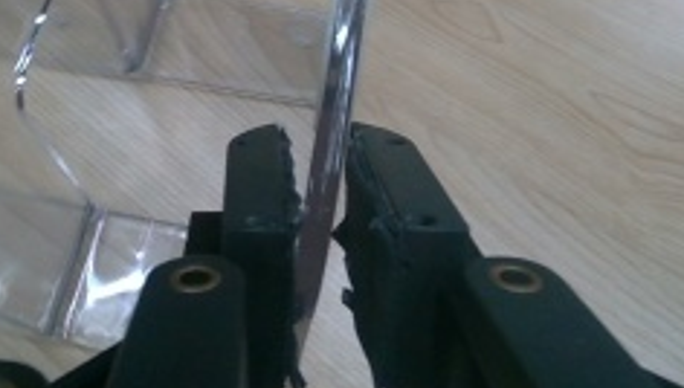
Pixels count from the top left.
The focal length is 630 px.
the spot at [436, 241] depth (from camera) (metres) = 0.078
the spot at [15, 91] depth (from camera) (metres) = 0.229
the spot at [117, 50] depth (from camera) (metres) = 0.238
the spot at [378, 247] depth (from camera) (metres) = 0.083
